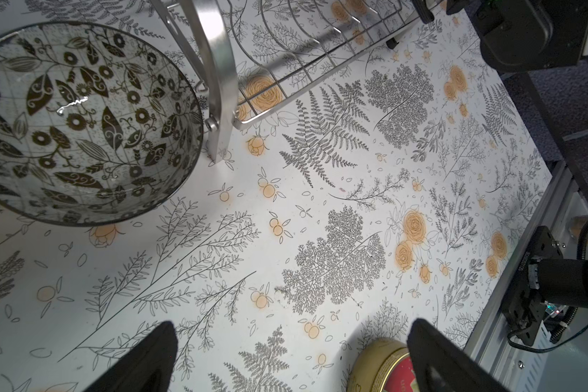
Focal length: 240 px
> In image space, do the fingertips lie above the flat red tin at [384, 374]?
Yes.
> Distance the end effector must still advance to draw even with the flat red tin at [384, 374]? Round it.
6cm.
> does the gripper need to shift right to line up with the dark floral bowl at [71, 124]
No.
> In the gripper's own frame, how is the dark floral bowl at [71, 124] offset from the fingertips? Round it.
Left by 16cm, up by 5cm, forward by 11cm.
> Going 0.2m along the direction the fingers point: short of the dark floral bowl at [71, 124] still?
No.
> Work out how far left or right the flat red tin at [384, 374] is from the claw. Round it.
Right by 8cm.
